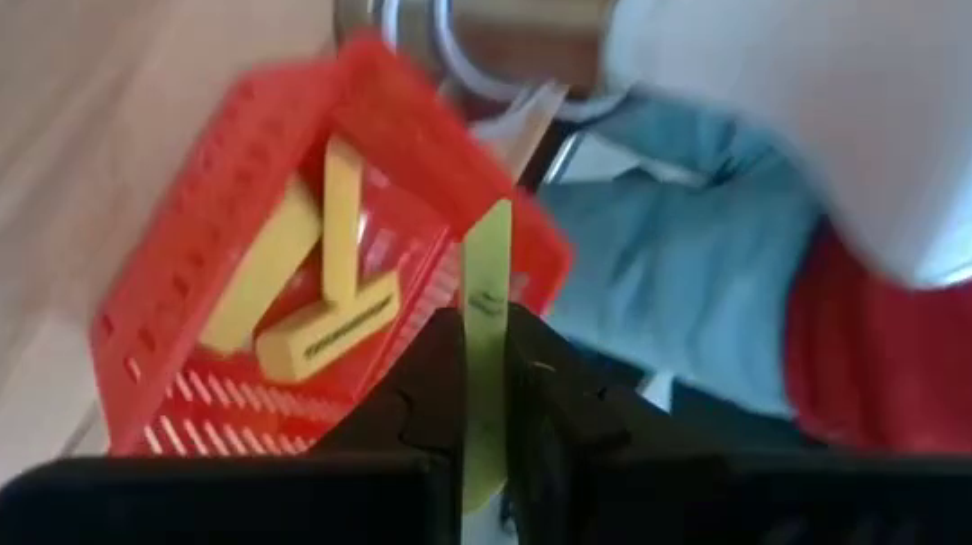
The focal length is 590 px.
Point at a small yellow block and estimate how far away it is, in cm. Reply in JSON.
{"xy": [314, 337], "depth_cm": 20.4}
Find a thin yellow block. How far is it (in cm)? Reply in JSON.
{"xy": [342, 160], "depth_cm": 19.1}
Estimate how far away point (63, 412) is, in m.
0.167
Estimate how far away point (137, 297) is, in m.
0.154
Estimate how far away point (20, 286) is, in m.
0.148
